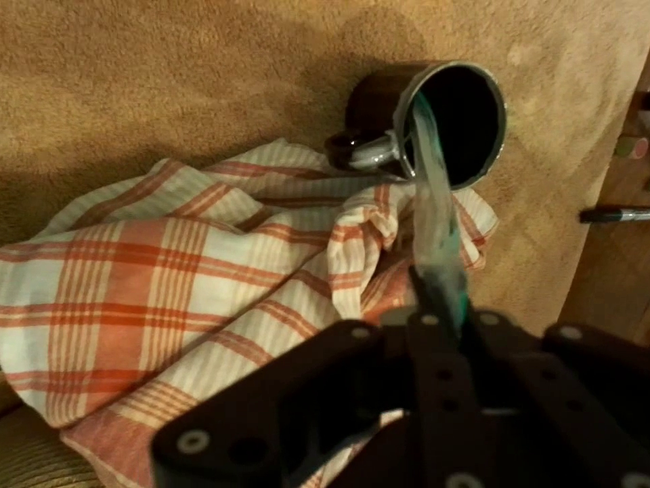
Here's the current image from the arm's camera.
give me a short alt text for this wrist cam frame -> Gripper holding a teal object over a mug and checked cloth
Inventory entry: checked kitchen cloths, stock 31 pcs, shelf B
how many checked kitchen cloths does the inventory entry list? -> 31 pcs
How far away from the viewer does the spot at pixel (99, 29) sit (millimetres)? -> 267 millimetres
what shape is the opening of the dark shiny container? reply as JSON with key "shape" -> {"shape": "round"}
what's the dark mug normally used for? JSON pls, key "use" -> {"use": "holding drinks"}
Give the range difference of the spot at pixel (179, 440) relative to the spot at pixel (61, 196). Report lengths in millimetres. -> -199 millimetres
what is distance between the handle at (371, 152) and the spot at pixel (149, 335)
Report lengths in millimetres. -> 145 millimetres
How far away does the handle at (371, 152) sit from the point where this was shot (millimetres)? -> 268 millimetres
